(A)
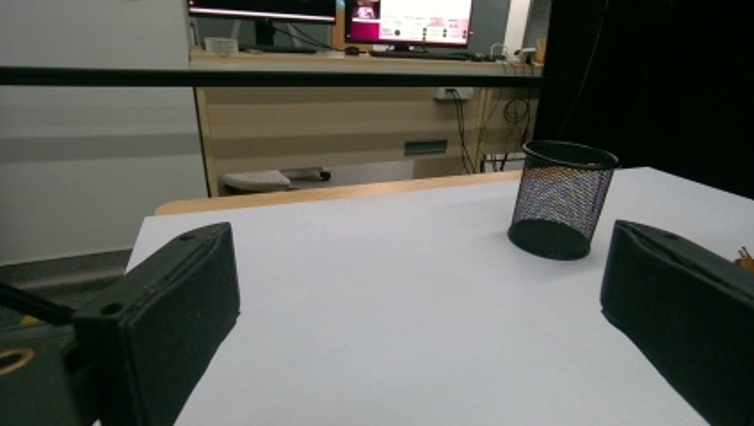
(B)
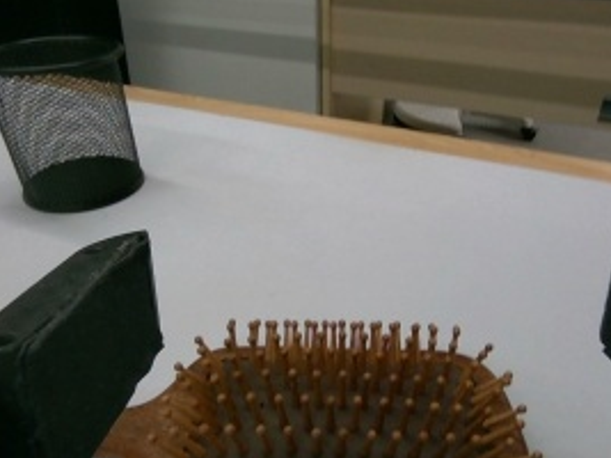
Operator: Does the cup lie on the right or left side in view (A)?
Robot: right
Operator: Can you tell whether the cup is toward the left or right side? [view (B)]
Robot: left
